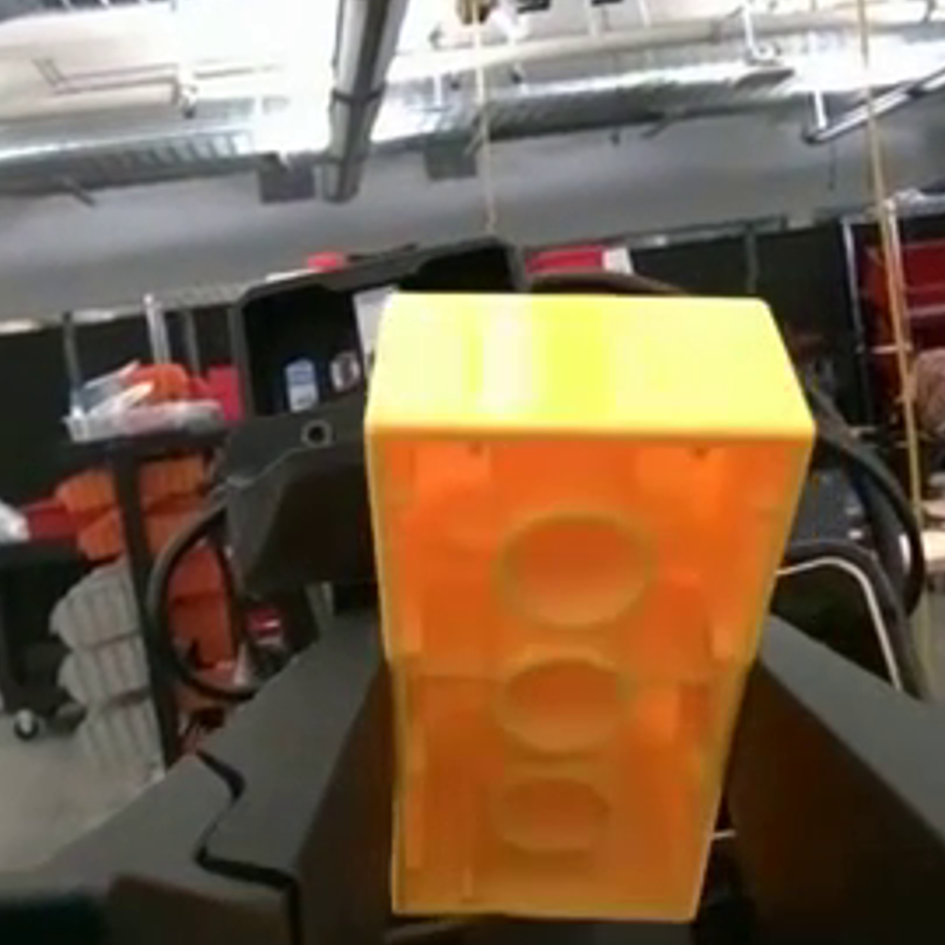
[request] I'm wondering whether the yellow block seen at (593,425) is less wide than 2.2 in. (yes/no)
[reply] yes
